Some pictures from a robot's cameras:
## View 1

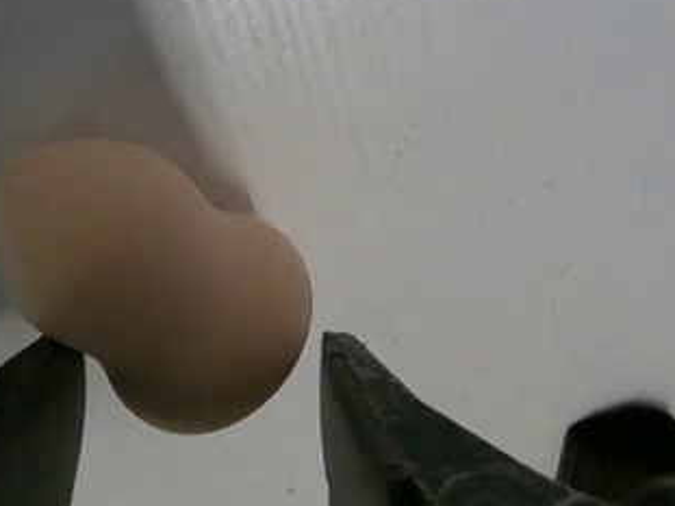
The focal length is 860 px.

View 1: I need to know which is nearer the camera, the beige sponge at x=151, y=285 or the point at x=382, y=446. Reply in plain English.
Of the beige sponge at x=151, y=285 and the point at x=382, y=446, the shallower in depth is the point at x=382, y=446.

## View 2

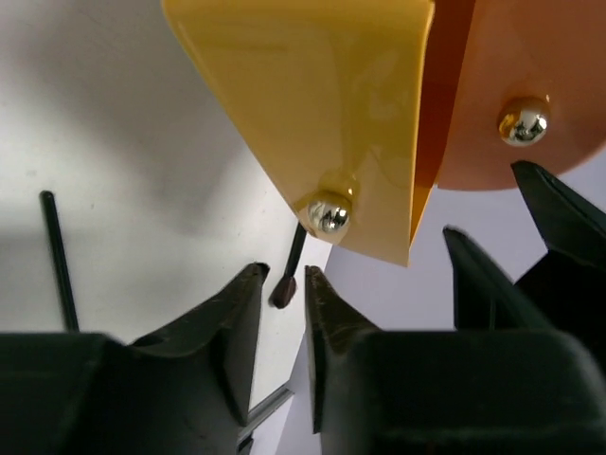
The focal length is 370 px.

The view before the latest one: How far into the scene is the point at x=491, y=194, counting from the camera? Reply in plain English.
From the lens, the point at x=491, y=194 is about 0.180 meters away.

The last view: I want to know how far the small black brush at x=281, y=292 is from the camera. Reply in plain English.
Seen from the camera, the small black brush at x=281, y=292 lies at a depth of 0.527 meters.

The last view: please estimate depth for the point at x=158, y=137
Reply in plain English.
From the look of it, the point at x=158, y=137 is 0.251 meters from the camera.

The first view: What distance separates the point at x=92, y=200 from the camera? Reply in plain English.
The estimated depth of the point at x=92, y=200 from the camera is 0.119 meters.

